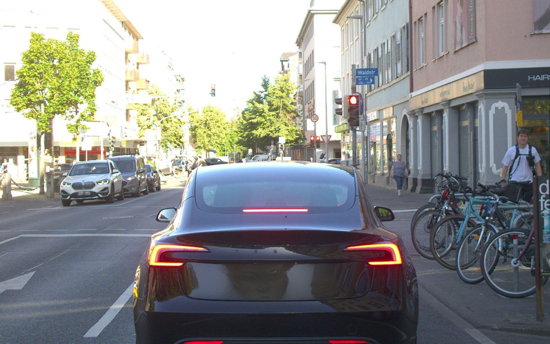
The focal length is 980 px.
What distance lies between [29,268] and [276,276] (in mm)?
8498

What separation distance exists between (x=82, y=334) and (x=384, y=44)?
43.4 m

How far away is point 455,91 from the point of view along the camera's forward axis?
1271 inches

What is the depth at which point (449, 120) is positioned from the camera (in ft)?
115

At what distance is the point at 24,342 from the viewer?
8084 millimetres

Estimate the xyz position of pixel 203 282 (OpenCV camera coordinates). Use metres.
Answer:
(-0.41, 0.66, 5.72)

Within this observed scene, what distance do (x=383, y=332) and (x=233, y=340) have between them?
34.3 inches

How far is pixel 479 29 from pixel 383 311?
79.4 feet

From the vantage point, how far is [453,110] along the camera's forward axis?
32715mm

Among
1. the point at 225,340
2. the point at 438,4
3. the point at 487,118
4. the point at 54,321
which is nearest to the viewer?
the point at 225,340

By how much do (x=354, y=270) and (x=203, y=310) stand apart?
2.99 ft

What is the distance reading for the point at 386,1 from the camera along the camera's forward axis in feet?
162

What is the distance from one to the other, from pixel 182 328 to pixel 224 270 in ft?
1.41

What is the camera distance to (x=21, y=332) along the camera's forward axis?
28.1ft

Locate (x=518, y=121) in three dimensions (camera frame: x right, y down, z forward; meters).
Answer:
(6.75, -1.27, 26.97)

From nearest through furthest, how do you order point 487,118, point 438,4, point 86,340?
1. point 86,340
2. point 487,118
3. point 438,4

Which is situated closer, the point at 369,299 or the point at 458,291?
the point at 369,299

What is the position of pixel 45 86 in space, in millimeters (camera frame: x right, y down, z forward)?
(-10124, -3627, 43678)

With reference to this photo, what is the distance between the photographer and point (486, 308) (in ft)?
31.8

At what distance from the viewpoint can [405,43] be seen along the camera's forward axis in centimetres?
4302

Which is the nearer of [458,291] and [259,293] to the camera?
[259,293]

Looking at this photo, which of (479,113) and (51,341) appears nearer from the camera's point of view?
(51,341)

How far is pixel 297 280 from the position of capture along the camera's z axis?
573 centimetres
